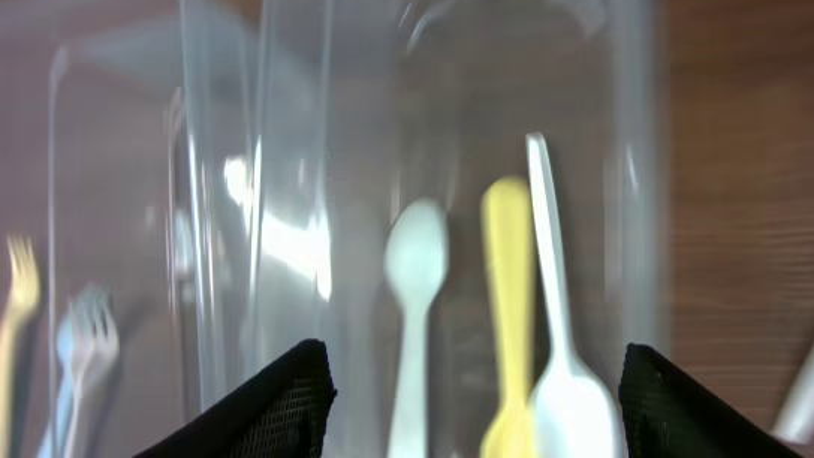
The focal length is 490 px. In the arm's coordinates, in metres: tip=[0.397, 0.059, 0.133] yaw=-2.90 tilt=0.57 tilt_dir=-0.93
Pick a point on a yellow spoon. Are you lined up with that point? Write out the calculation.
Yellow spoon: pixel (506, 204)
Going straight down, the gripper lands at: (549, 287)
Offset right in the picture ~ -0.021 m
Offset up in the picture ~ 0.040 m
Picture right, in the arm's axes = (cos(yaw), sin(yaw)) = (cos(-2.90), sin(-2.90)) = (-0.971, -0.239)
Picture up, in the arm's axes = (-sin(yaw), cos(yaw)) = (0.239, -0.971)
Move = offset right * picture right + offset up * picture up = -0.021 * (-0.971, -0.239) + 0.040 * (0.239, -0.971) = (0.030, -0.034) m
Target = tip + move = (0.397, 0.059) + (0.030, -0.034) = (0.427, 0.025) m
Length of the move = sqrt(0.030**2 + (-0.034)**2) = 0.045 m
Lined up (within 0.02 m)? 0.045 >= 0.02, so no
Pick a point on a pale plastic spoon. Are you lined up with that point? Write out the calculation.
Pale plastic spoon: pixel (573, 406)
Going straight down, the gripper lands at: (549, 287)
Offset right in the picture ~ 0.011 m
Offset up in the picture ~ -0.051 m
Picture right, in the arm's axes = (cos(yaw), sin(yaw)) = (cos(-2.90), sin(-2.90)) = (-0.971, -0.239)
Picture up, in the arm's axes = (-sin(yaw), cos(yaw)) = (0.239, -0.971)
Move = offset right * picture right + offset up * picture up = 0.011 * (-0.971, -0.239) + (-0.051) * (0.239, -0.971) = (-0.023, 0.047) m
Target = tip + move = (0.397, 0.059) + (-0.023, 0.047) = (0.374, 0.106) m
Length of the move = sqrt((-0.023)**2 + 0.047**2) = 0.052 m
Lined up (within 0.02 m)? 0.052 >= 0.02, so no
